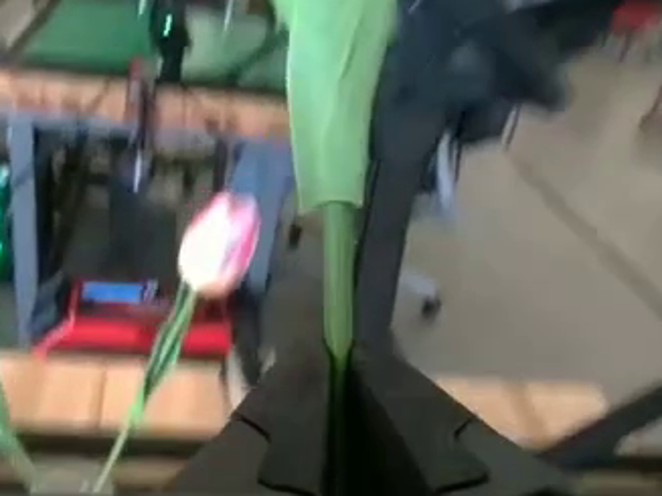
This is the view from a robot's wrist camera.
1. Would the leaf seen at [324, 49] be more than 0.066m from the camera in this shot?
yes
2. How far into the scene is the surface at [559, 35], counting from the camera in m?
0.26m
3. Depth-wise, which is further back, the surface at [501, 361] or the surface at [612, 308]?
the surface at [612, 308]
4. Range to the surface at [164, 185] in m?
2.56m
